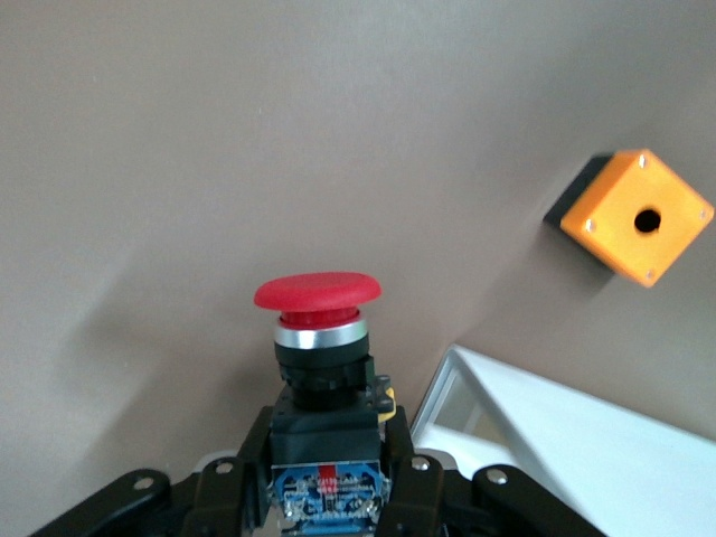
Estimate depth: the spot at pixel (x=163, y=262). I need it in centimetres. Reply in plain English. Maybe 37.4 centimetres.
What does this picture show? A black gripper holds a red mushroom-shaped push button with a blue circuit board below it, while a yellow-orange box with a hole and a white object with a grey rim rest on a plain grey surface.
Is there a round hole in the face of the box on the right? Yes, there is.
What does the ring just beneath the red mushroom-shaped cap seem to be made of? It seems to be made of silvery metal.
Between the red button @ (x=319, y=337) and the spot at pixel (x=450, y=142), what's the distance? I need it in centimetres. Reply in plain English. The distance is about 27.8 centimetres.
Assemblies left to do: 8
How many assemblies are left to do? 8 assemblies
